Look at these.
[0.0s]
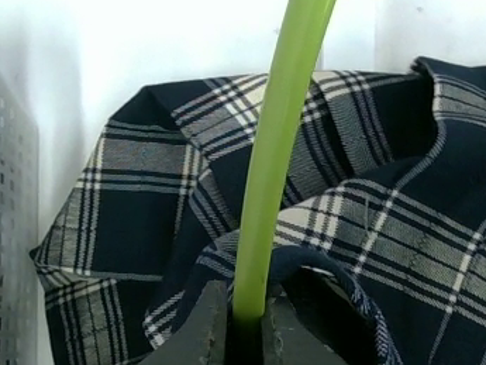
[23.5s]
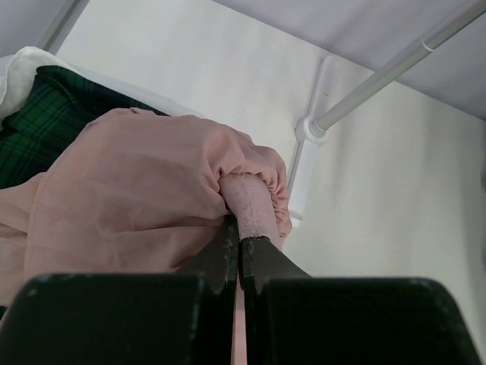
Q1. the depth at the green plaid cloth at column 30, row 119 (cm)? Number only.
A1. 32.8

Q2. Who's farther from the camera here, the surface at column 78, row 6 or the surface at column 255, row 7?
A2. surface at column 255, row 7

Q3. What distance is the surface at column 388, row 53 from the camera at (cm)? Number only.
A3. 64.8

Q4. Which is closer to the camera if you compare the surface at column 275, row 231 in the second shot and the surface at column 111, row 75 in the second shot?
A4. surface at column 275, row 231 in the second shot

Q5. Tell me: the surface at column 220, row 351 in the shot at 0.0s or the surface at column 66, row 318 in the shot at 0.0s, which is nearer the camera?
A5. surface at column 220, row 351 in the shot at 0.0s

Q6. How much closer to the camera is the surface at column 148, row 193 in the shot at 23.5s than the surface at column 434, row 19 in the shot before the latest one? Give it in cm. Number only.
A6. 16.0

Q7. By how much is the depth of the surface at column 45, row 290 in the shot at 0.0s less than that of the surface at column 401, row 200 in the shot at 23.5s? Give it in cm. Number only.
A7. 29.6

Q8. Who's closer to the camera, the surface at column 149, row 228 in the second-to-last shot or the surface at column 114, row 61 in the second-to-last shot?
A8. surface at column 149, row 228 in the second-to-last shot

